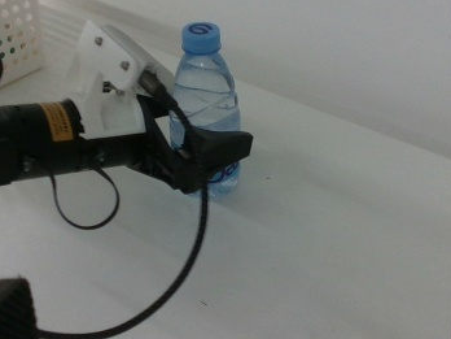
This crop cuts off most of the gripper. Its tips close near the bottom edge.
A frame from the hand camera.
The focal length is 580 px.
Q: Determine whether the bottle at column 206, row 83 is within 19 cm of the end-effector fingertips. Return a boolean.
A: False
